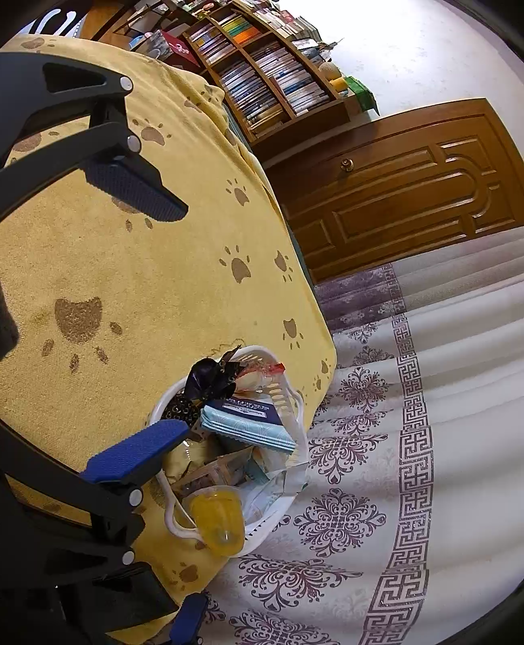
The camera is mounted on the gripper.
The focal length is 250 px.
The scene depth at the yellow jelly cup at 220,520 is 5 inches.
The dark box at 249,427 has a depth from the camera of 5 inches.
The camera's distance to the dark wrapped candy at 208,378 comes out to 6 inches.
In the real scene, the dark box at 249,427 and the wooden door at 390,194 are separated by 54 inches, point to point.
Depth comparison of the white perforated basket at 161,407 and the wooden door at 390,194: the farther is the wooden door.
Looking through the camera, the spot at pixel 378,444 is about 12 inches away.
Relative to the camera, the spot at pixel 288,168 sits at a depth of 49 inches.
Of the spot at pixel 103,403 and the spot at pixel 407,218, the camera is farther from the spot at pixel 407,218.
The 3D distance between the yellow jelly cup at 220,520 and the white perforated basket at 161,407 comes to 3 inches.
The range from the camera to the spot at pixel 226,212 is 15 inches.
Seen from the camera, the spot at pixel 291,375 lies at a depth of 16 inches.
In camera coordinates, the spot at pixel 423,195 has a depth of 38 inches.
